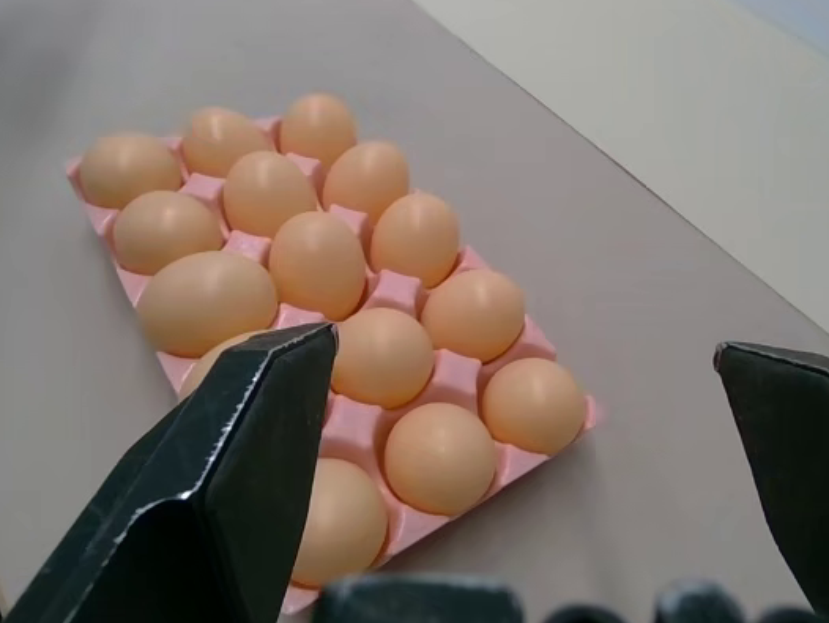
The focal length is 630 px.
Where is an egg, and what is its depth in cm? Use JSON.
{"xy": [213, 297], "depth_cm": 22.0}
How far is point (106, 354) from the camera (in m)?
0.254
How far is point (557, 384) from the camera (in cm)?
23.3
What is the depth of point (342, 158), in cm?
30.2
